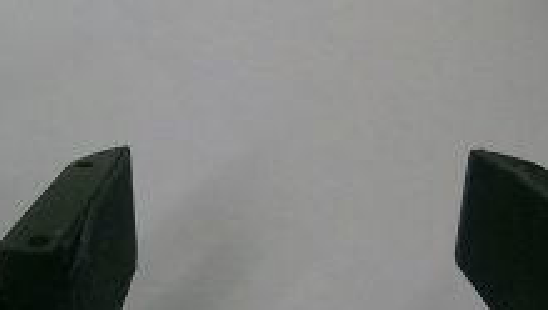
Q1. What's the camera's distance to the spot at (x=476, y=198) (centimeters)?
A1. 11.0 cm

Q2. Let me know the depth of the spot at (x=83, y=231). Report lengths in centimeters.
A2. 7.5 cm

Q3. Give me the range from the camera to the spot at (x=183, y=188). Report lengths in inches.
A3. 6.5 in

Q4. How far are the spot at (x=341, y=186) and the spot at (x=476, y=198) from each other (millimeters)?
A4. 76 mm

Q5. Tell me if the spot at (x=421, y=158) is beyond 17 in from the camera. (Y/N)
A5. N

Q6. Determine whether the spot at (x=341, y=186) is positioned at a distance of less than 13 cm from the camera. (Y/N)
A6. N

